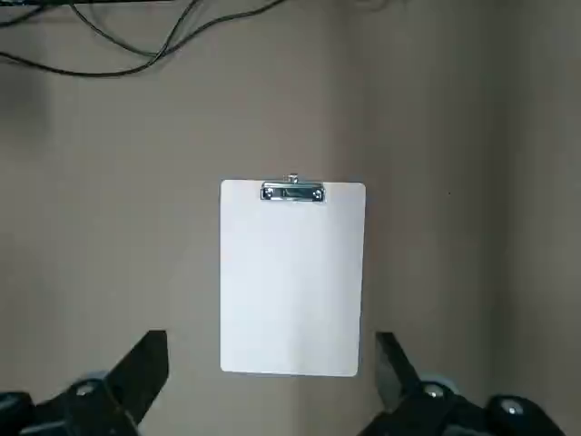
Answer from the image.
Given the point at x=414, y=382 and the sheet near x=293, y=277, return the one closer to the camera. the point at x=414, y=382
Distance from the sheet near x=293, y=277 to the point at x=426, y=161? Spell it out. eleven inches
Estimate, in the real 3D scene, the distance from the point at x=414, y=382 to the point at x=193, y=310. Spell it out. twenty inches
What distance separates the point at x=193, y=310 from the camera? Spell it out. twenty-two inches
Work out how far the point at x=426, y=161 is from the camera's viewpoint. Spell it out. twenty-one inches
Estimate the distance from the camera to the point at x=182, y=125. Spell it out. twenty-one inches
Please tell me the depth of the point at x=243, y=413 as seen from the camera. Spell it out. twenty-three inches
From where this photo was taken, how far away is the point at x=557, y=403? Spell it out. twenty-two inches
